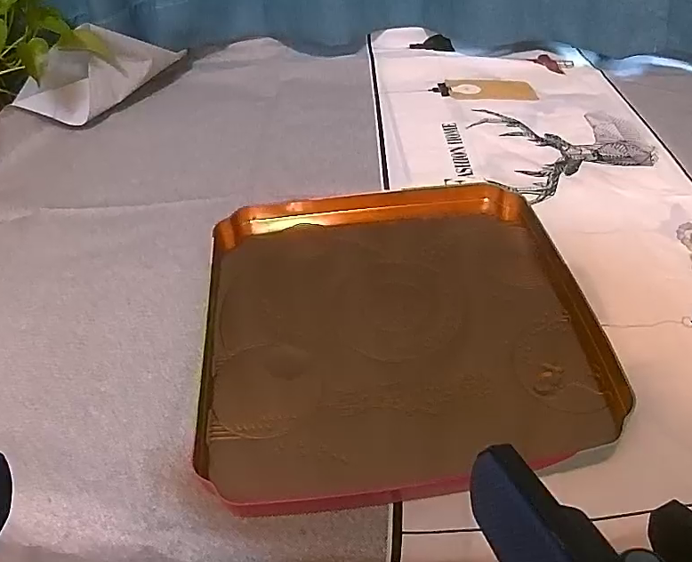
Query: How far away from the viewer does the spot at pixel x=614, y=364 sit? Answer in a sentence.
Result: Looking through the camera, the spot at pixel x=614, y=364 is about 30.3 cm away.
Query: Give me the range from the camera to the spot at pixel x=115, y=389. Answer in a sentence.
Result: From the lens, the spot at pixel x=115, y=389 is about 32.7 cm away.
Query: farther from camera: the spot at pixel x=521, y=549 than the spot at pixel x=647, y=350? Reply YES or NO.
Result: NO.
